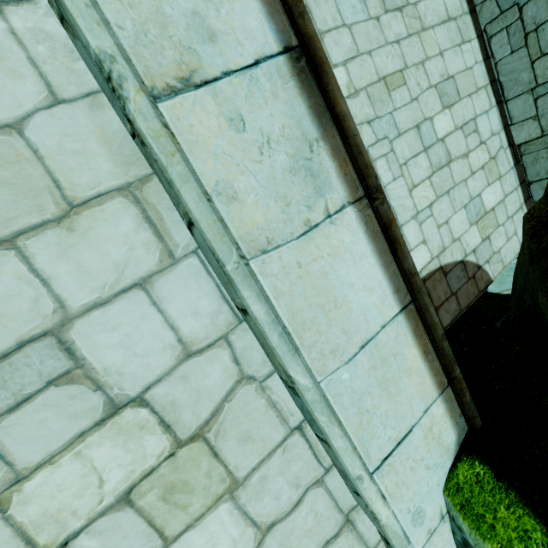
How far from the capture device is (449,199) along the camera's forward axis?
3.85m

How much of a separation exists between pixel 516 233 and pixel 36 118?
6.02 metres

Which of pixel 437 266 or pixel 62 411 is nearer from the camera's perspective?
pixel 62 411

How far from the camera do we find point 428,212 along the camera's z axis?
3689mm

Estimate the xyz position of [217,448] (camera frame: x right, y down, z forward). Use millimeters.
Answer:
(-251, 769, 1209)

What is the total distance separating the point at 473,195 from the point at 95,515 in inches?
202

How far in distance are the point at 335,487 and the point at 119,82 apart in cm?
197

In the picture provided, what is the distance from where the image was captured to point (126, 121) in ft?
3.29

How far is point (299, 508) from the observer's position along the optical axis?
138cm

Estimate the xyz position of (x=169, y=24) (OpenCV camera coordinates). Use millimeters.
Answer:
(-303, -726, 797)

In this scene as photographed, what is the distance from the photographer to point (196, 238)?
1094mm

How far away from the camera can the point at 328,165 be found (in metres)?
1.02

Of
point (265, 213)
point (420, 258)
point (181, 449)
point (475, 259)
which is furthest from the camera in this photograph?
point (475, 259)

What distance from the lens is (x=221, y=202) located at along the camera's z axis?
868 millimetres

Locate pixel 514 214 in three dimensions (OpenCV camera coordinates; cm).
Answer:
(393, -97, 448)

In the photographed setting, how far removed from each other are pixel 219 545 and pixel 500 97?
6.26 m

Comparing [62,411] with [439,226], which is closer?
[62,411]

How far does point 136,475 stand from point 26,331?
69cm

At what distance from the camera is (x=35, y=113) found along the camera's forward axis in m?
0.94

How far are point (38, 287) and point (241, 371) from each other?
83 cm

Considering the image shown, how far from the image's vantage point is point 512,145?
4.42 m

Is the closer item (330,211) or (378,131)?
(330,211)

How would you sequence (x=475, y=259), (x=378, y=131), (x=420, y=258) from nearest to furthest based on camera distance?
(x=378, y=131) < (x=420, y=258) < (x=475, y=259)
